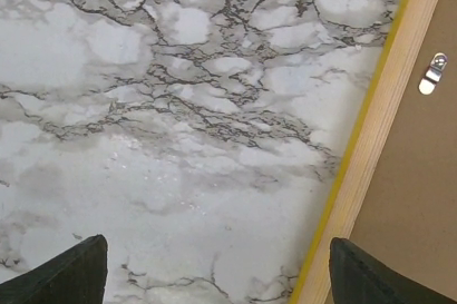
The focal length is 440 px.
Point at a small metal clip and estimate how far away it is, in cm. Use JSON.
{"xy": [433, 75], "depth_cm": 23.8}
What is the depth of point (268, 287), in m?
0.259
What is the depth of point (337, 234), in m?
0.237
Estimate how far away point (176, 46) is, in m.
0.251
